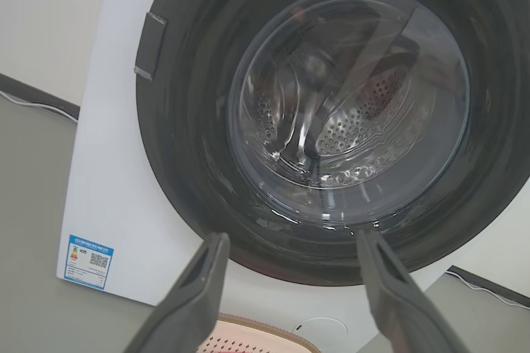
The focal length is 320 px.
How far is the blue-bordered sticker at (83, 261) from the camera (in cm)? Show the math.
Real size ~ 6.8 cm
Edges: (67, 257), (109, 268)
Size in the image = sqrt((109 - 67)**2 + (268 - 257)**2) = 43 px
Distance = focal length * real size / size in the image = 320 * 6.8 / 43 = 50.6 cm
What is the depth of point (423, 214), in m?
0.442
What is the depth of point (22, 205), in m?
0.631
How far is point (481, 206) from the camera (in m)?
0.425
